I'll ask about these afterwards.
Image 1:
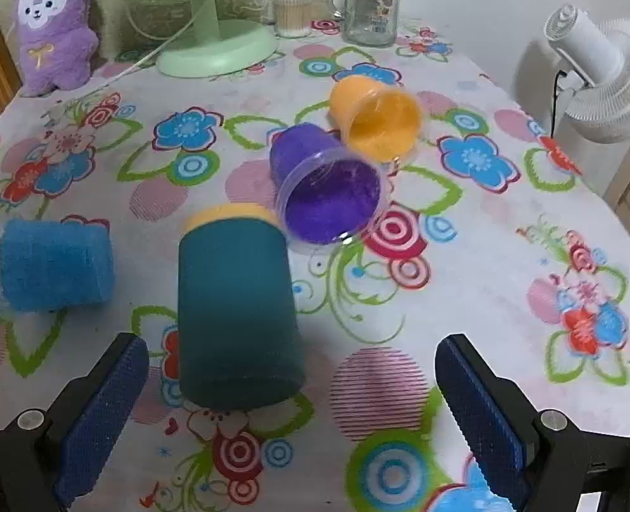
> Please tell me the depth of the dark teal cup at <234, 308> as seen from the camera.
185 mm
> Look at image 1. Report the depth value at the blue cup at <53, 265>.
204 mm
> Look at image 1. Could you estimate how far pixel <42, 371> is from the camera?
212 mm
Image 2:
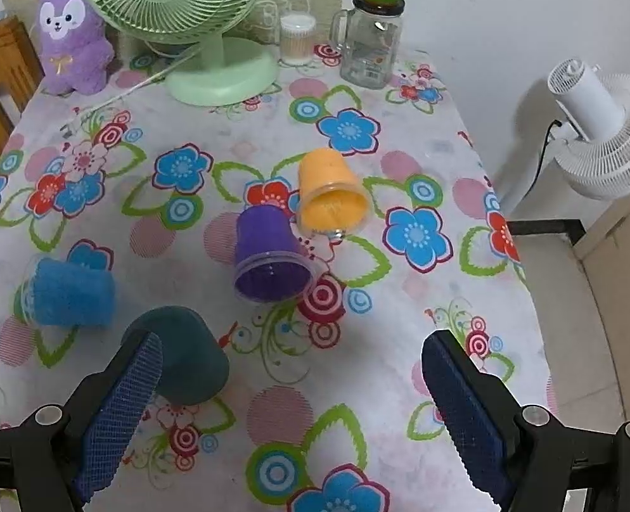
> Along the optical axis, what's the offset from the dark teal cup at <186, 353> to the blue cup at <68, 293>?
62 mm
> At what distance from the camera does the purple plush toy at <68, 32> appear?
427 mm
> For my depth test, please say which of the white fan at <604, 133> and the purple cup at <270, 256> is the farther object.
the white fan
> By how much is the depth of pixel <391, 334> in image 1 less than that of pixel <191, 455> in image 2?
60 mm
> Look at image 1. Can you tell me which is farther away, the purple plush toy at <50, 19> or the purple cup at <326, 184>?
the purple plush toy
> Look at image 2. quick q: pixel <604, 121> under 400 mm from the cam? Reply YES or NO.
NO
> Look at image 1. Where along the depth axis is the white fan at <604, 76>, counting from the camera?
530 mm
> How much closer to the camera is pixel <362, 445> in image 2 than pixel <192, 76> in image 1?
131 mm
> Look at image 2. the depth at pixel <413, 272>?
400 mm
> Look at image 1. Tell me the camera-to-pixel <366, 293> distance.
255 mm
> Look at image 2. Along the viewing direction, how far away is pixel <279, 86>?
539 mm
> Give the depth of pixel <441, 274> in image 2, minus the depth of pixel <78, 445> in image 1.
334 mm
